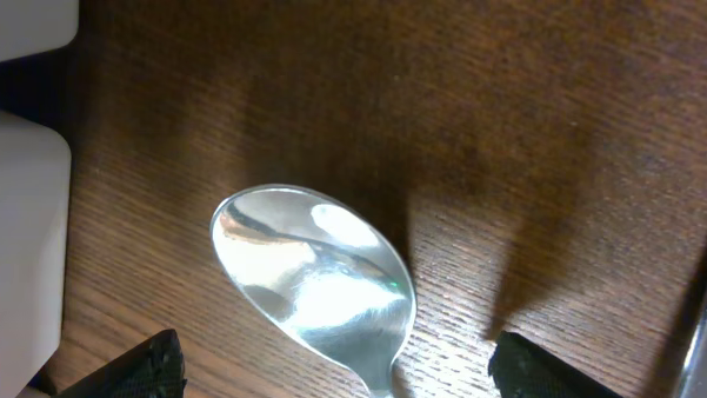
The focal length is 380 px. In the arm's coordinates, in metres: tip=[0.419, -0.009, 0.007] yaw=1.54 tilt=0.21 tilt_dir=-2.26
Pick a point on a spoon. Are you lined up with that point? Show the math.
Spoon: at (314, 266)
Where the gripper would land: (342, 325)
Error right in the image ≈ -0.008 m
Error up in the image ≈ 0.018 m
Image right, in the arm's axes = (cos(yaw), sin(yaw)) = (cos(1.54), sin(1.54)) = (0.031, 1.000)
Image up, in the arm's axes = (-sin(yaw), cos(yaw)) = (-1.000, 0.031)
Move = error right * image right + error up * image up = -0.008 * (0.031, 1.000) + 0.018 * (-1.000, 0.031) = (-0.018, -0.007) m
New position = tip + move = (0.419, -0.009) + (-0.018, -0.007) = (0.401, -0.016) m
Length of the move = sqrt((-0.018)^2 + (-0.007)^2) = 0.019 m
Lined up (within 0.02 m)? 0.019 < 0.02, so yes
